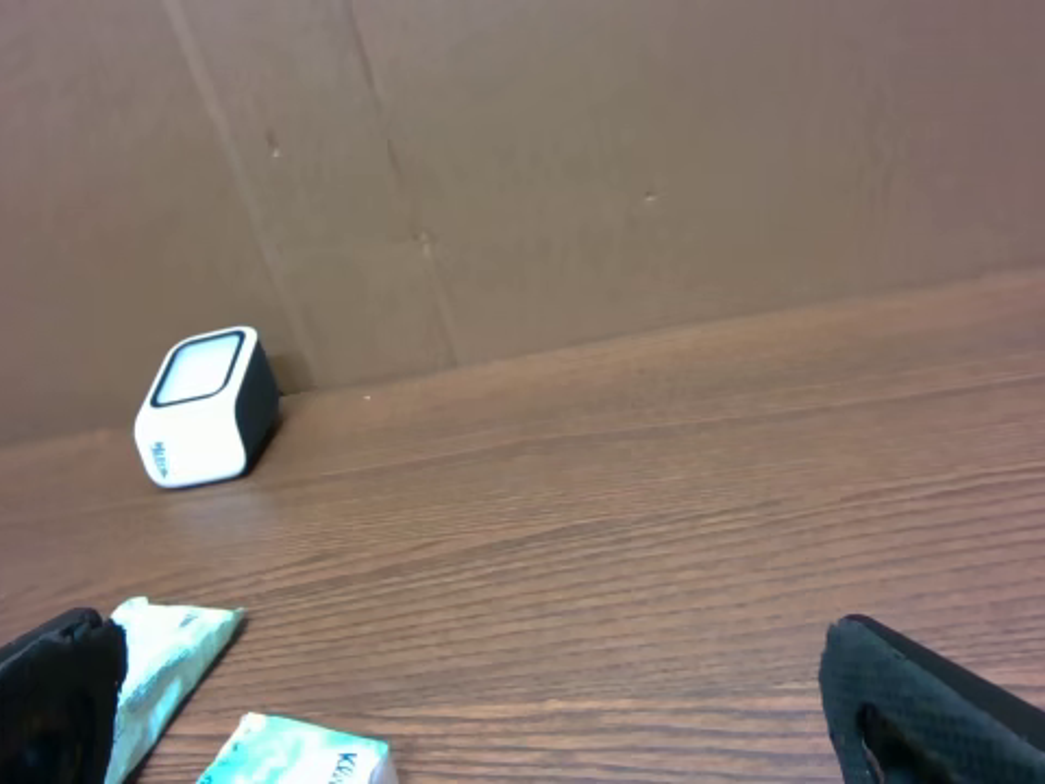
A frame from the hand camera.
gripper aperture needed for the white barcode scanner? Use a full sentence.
The span of the white barcode scanner from edge to edge is 12.0 cm.
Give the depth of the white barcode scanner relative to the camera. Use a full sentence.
Relative to the camera, the white barcode scanner sits at a depth of 54.9 cm.
